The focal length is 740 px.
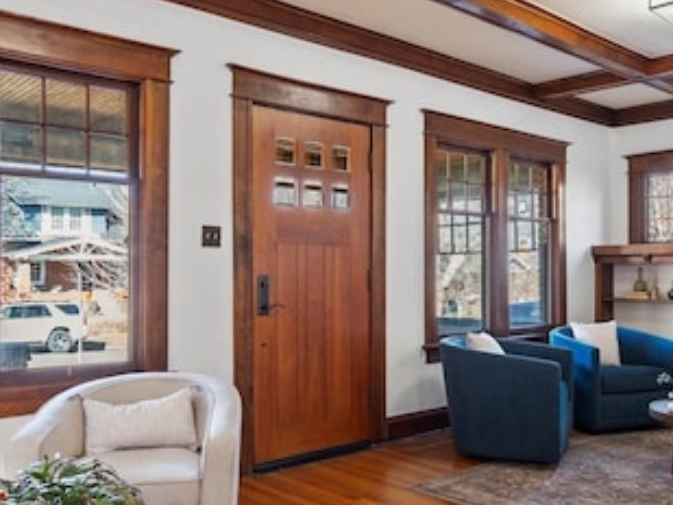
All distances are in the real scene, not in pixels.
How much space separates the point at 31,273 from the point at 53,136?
704 mm

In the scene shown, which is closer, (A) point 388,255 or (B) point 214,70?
(B) point 214,70

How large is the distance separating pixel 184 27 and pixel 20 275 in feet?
5.32

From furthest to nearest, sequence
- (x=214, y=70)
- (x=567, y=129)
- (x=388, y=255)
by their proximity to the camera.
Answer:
1. (x=567, y=129)
2. (x=388, y=255)
3. (x=214, y=70)

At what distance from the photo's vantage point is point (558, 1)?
4.47 metres

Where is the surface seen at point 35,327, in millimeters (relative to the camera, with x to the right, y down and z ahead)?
(-1490, 382, 3895)

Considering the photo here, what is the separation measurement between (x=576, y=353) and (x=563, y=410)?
0.98 meters

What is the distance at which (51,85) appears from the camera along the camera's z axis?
13.0 feet

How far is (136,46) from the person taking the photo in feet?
13.6

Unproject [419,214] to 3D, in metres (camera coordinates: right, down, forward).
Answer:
(0.63, -0.28, 5.56)

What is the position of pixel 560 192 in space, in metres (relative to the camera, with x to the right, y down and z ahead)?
(2.10, -0.55, 6.77)

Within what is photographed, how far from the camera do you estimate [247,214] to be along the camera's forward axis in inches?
179

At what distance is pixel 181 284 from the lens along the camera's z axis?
428 centimetres

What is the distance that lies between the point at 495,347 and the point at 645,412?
4.50 ft

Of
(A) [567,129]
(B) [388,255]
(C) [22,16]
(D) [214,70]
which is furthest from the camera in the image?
(A) [567,129]

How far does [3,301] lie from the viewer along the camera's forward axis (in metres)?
3.80

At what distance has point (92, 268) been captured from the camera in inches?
161

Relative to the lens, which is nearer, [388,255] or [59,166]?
[59,166]

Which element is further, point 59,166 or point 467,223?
point 467,223

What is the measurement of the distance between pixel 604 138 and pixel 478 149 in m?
2.00

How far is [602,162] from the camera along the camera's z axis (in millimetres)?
7323

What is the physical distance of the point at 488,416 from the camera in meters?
4.61

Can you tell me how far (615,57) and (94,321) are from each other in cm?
391
